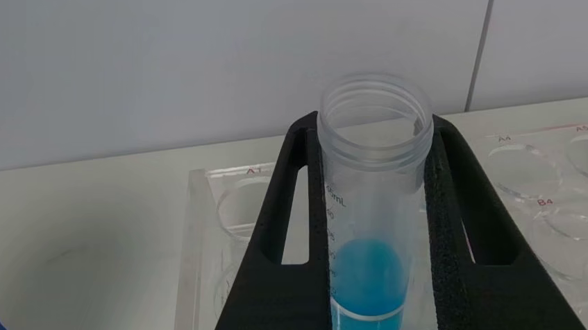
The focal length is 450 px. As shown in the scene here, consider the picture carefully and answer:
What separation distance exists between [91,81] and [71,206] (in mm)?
81

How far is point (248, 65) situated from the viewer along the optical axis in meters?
0.28

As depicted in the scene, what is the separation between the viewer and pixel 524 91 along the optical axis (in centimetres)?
32.1

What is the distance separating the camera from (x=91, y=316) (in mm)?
247

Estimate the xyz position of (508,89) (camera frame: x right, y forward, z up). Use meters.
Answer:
(0.160, 0.318, 0.057)

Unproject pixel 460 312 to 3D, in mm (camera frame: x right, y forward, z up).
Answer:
(27, 72, -24)

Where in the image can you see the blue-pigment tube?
(373, 220)

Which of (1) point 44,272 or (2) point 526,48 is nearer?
(1) point 44,272

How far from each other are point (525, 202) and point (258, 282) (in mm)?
198

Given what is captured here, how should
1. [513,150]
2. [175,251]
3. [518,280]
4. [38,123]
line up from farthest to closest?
[38,123] > [175,251] > [513,150] > [518,280]

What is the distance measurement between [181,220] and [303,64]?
0.408 ft

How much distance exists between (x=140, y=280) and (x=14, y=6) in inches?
6.34

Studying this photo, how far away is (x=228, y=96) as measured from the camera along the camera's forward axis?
0.974 ft

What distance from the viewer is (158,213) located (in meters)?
0.29

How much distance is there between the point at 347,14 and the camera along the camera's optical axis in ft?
0.86

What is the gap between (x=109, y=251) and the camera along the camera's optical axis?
0.905 feet

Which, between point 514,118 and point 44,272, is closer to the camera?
point 44,272

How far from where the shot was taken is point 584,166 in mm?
232
